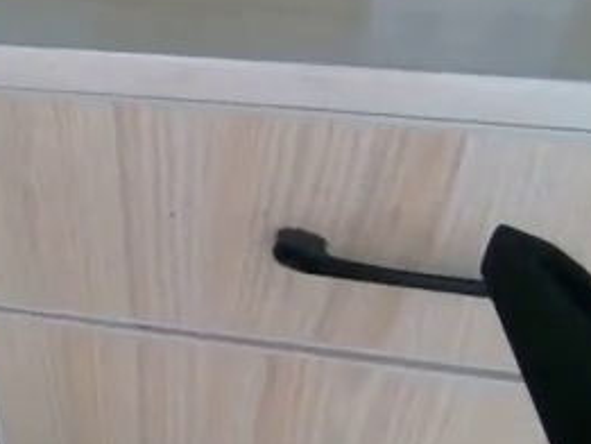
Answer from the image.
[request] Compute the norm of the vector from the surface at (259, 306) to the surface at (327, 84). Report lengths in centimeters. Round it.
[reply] Approximately 12cm.
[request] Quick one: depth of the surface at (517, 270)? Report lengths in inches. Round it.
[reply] Approximately 5in.
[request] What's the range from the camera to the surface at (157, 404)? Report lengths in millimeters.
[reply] Approximately 406mm.
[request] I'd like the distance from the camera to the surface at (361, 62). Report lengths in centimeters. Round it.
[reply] Approximately 28cm.
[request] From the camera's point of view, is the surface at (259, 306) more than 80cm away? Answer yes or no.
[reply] No.
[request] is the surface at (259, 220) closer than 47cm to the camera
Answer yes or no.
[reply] Yes.
